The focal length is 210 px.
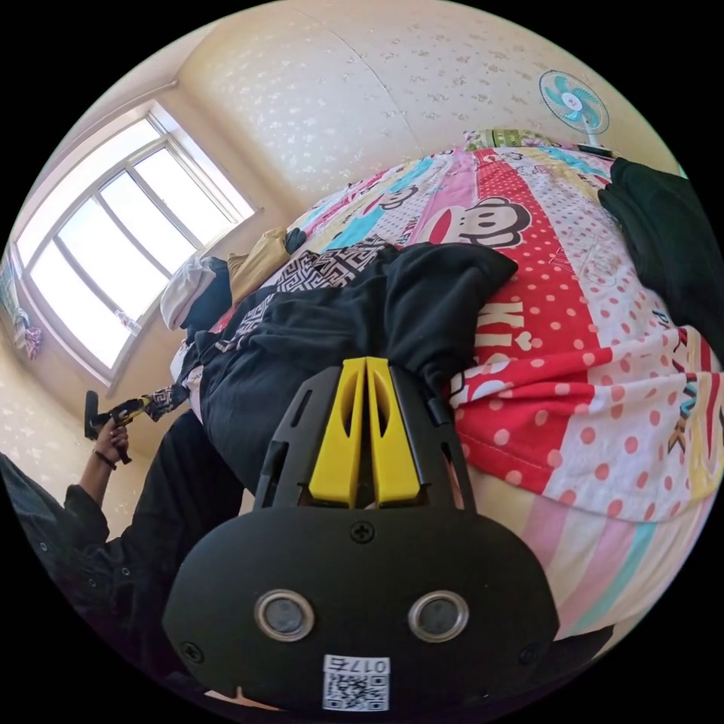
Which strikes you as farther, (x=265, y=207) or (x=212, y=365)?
(x=265, y=207)

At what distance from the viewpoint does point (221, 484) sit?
1.201ft

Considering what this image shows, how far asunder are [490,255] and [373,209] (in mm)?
495

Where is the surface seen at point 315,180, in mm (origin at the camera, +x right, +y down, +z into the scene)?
(-367, -1477, 1241)

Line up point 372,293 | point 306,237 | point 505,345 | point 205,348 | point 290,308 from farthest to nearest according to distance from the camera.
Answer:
point 306,237
point 205,348
point 290,308
point 372,293
point 505,345

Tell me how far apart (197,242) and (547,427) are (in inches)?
81.67

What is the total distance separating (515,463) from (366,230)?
489mm

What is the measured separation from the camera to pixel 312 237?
609 millimetres

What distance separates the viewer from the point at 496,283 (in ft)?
0.449

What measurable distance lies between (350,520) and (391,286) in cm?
18.5

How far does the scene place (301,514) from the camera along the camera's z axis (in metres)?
0.047

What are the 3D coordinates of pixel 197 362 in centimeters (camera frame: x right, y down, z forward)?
(-40.4, -1.7, 42.4)

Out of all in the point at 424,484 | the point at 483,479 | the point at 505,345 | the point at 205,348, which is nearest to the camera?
the point at 424,484

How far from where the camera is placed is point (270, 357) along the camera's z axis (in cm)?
23.1

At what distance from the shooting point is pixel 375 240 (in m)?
0.324

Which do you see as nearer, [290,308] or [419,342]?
[419,342]

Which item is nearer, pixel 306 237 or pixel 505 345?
pixel 505 345

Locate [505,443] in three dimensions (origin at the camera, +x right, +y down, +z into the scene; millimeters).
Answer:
(68, 35, 84)

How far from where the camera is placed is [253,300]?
0.395 meters

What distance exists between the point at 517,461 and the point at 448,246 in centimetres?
16.6

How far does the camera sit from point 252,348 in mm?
256

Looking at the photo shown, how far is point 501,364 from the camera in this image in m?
0.102

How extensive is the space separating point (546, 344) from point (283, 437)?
15.0 centimetres
